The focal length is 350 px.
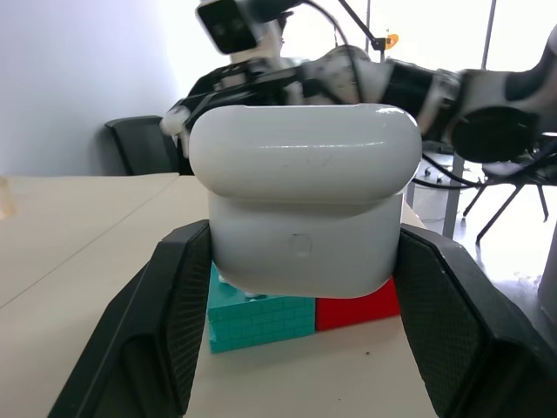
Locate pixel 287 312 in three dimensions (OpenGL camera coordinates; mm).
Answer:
(7, -76, -256)

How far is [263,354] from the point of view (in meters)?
0.257

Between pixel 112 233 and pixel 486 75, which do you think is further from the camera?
pixel 112 233

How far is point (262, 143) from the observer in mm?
77

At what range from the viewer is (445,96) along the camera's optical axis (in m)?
0.297

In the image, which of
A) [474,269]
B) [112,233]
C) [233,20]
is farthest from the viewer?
[112,233]

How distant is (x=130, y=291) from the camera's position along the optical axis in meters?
0.066

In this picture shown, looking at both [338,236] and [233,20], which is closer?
[338,236]

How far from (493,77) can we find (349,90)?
0.395 ft

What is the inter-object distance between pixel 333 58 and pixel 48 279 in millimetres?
377

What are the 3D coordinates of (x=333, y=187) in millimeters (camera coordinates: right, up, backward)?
(13, 5, -78)

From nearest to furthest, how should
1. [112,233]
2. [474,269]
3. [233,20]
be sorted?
1. [474,269]
2. [233,20]
3. [112,233]

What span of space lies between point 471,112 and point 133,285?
0.310 m

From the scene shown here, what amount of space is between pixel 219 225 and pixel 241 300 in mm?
171

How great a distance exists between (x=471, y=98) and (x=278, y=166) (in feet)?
0.926

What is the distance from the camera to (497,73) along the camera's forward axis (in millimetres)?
289

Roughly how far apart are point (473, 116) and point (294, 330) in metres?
0.233

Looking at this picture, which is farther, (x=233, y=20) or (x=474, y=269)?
(x=233, y=20)

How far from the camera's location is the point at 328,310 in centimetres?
26.7

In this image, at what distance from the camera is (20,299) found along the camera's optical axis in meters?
0.341

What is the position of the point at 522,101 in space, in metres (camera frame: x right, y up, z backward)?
(0.197, 0.088, -0.273)

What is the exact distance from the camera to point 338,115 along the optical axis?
0.258 ft

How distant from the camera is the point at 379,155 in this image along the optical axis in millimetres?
74
